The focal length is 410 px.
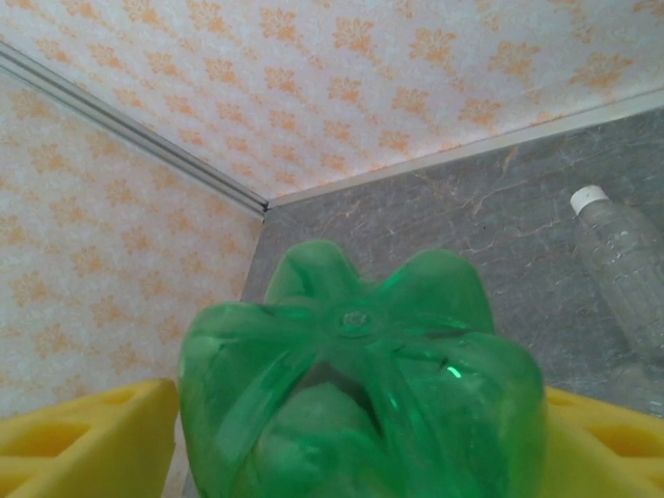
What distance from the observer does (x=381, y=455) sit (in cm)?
6.9

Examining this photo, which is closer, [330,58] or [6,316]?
[330,58]

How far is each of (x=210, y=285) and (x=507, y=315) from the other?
635 millimetres

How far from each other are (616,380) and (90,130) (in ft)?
2.818

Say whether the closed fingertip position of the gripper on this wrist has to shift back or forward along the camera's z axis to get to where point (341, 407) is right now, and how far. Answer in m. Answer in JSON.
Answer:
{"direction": "back", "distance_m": 0.021}

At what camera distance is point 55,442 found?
71 millimetres

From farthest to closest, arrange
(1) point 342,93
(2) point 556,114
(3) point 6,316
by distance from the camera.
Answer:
1. (3) point 6,316
2. (1) point 342,93
3. (2) point 556,114

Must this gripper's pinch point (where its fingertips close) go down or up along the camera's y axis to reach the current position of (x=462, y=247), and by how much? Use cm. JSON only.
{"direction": "up", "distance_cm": 3.3}

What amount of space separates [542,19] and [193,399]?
0.487 metres

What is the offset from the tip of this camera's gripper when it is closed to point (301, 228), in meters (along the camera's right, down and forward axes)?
(-0.068, -0.068, 0.702)

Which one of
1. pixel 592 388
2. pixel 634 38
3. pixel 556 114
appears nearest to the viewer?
pixel 592 388

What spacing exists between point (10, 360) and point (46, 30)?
50.7 cm

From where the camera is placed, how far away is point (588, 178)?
0.447 metres

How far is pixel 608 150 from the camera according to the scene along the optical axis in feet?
1.455

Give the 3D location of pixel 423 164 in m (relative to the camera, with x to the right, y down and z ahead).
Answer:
(0.139, -0.129, 0.645)

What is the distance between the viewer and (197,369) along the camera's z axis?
0.264 feet

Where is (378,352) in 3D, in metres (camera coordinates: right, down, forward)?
(0.008, 0.021, 0.079)

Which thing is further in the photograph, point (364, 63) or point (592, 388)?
point (364, 63)

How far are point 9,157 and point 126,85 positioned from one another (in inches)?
8.56

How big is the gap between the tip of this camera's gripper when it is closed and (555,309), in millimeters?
395

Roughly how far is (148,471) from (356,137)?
63.3 centimetres

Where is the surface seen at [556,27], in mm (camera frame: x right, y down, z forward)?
(229, -227, 417)

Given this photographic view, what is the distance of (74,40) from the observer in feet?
1.986

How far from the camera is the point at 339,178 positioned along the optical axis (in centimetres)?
80.1

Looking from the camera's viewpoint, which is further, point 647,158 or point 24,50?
point 24,50

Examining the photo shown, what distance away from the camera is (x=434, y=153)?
2.107 feet

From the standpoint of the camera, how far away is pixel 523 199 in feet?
1.614
